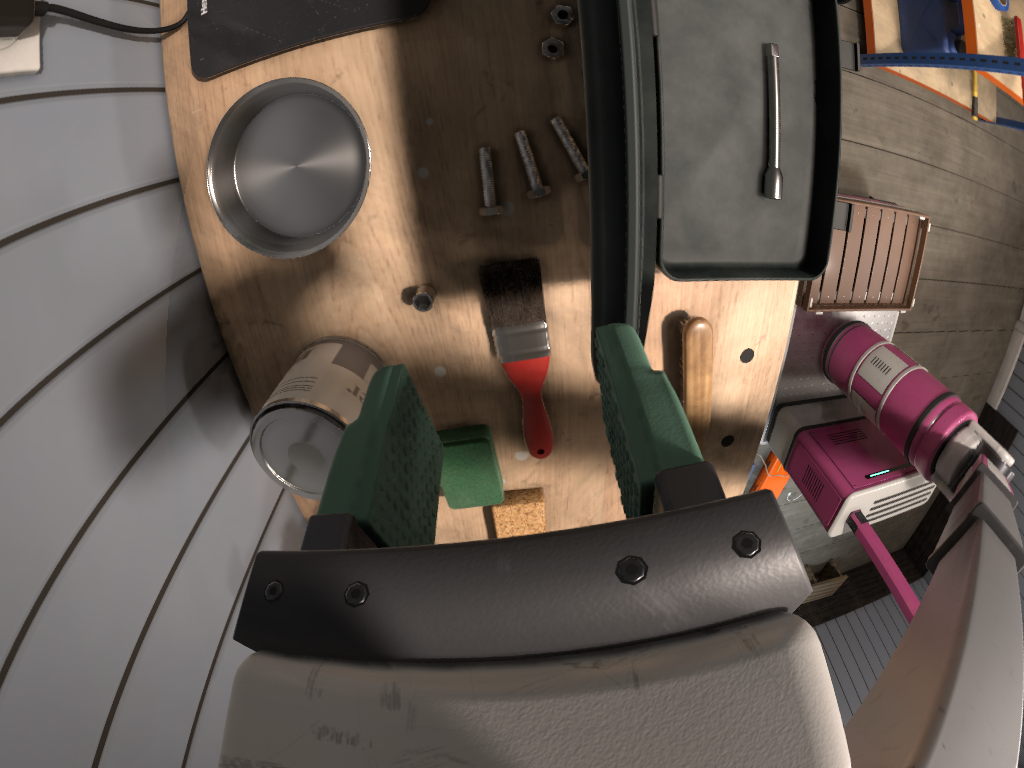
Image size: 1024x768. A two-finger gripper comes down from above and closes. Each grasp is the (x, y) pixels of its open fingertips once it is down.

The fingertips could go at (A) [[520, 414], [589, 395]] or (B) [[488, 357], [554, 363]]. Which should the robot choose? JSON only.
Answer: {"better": "B", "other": "off_balance"}

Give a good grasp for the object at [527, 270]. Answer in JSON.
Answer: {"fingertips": [[490, 355], [556, 345]]}

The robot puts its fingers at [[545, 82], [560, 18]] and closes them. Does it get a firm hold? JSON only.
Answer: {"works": false, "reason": "blocked"}

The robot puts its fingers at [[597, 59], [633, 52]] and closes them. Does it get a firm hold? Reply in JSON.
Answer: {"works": false, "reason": "misses"}

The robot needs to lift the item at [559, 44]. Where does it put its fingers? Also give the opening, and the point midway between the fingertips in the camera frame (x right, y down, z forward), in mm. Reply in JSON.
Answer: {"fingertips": [[532, 53], [571, 46]], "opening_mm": 32, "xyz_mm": [32, -266, 280]}

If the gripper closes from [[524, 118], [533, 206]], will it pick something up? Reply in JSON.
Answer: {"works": true}

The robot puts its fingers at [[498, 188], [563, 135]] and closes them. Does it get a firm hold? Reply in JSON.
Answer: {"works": false, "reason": "blocked"}

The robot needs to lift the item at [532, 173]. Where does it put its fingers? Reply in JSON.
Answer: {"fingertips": [[510, 166], [548, 158]]}

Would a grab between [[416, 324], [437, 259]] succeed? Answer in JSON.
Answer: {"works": true}

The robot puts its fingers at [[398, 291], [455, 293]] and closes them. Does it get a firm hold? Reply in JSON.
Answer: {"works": true}

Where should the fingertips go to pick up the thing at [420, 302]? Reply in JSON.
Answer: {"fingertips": [[406, 284], [446, 301]]}

